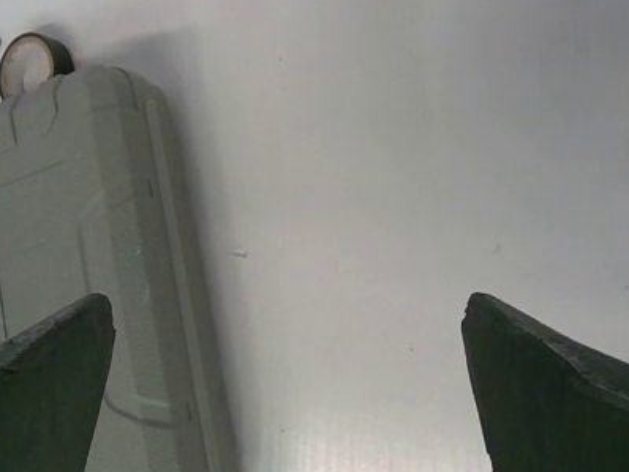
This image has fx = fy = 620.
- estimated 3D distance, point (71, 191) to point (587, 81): 19.4 cm
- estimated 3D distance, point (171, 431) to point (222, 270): 7.2 cm
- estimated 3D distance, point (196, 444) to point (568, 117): 17.9 cm
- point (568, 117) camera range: 21.2 cm
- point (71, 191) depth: 24.2 cm
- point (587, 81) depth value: 21.0 cm
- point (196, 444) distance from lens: 23.4 cm
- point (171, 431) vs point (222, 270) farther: point (222, 270)
